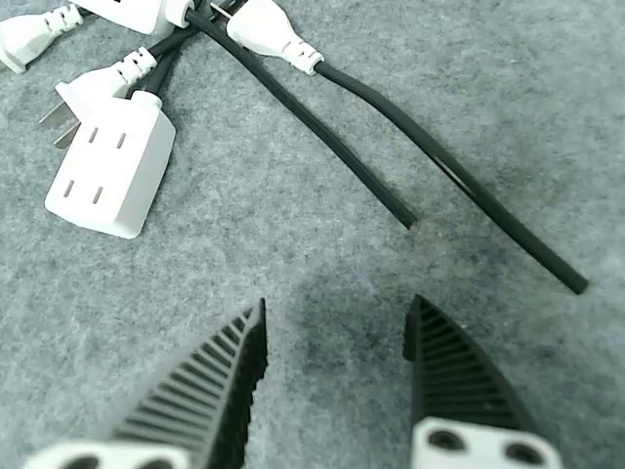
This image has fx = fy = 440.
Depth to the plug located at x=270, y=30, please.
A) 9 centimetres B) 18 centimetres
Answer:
B
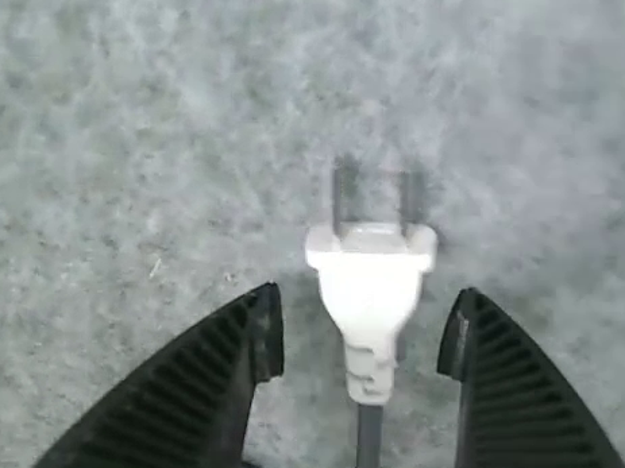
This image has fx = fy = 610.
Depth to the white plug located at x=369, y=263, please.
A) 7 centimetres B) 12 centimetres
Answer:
B
